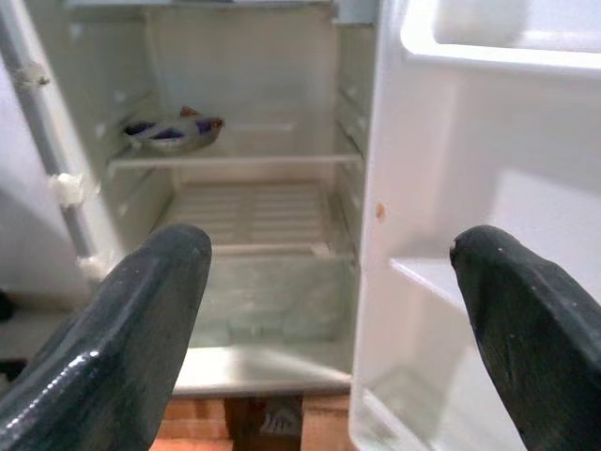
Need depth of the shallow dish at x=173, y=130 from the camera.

58.6 cm

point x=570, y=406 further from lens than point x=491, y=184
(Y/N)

N

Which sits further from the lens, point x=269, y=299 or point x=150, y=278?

point x=269, y=299

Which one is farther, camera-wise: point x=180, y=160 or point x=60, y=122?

point x=180, y=160

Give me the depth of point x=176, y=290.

7.6 cm

